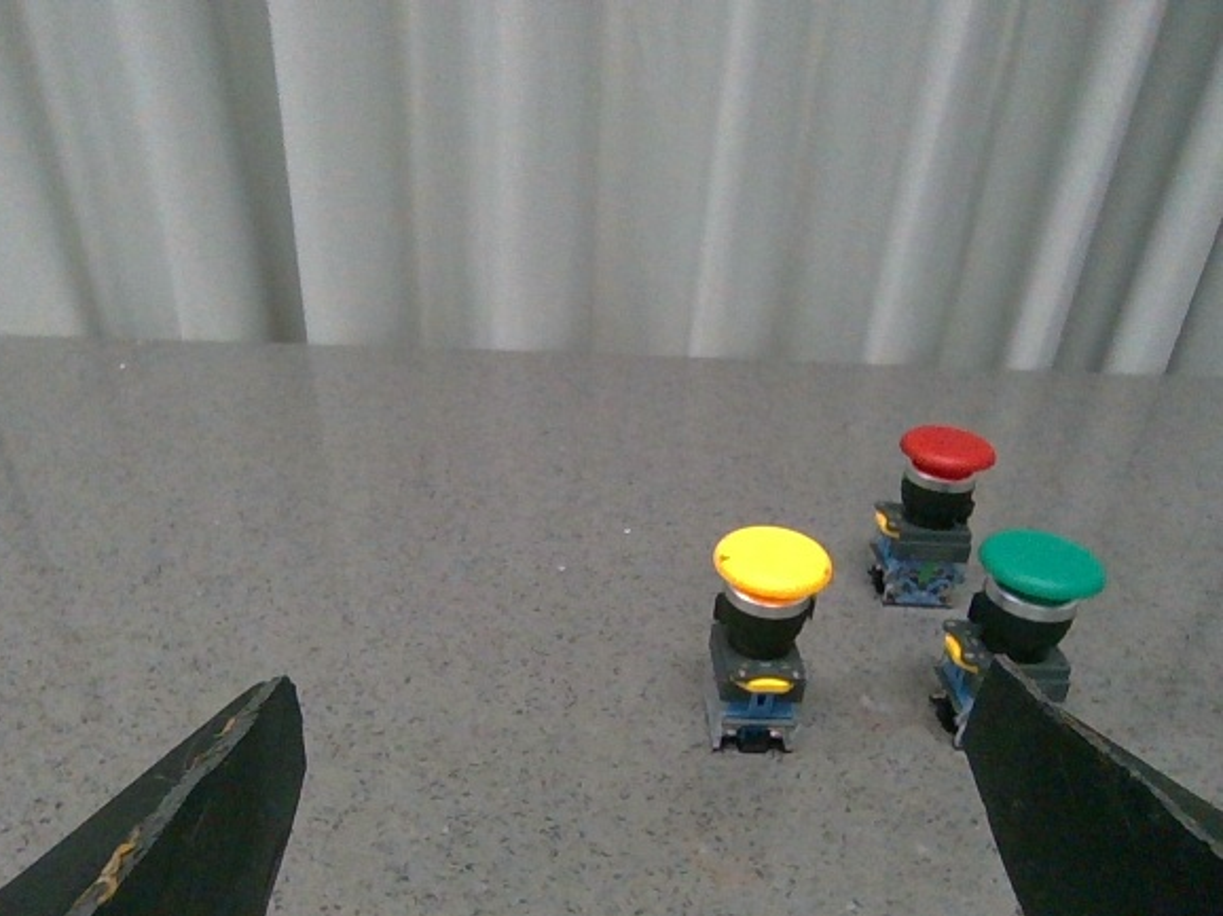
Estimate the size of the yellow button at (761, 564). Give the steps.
Actual span ~ 3.8 cm
Edges: (714, 564), (830, 564)
Span in the image = 830 - 714 = 116 px
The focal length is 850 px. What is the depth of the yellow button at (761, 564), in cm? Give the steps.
Distance = focal length * actual span / span in the image = 850 * 3.8 / 116 = 27.8 cm
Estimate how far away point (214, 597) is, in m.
0.39
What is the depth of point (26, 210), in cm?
66.4
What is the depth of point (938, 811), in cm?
27.9
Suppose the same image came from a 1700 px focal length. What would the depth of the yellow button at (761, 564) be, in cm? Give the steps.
Distance = focal length * actual span / span in the image = 1700 * 3.8 / 116 = 55.7 cm
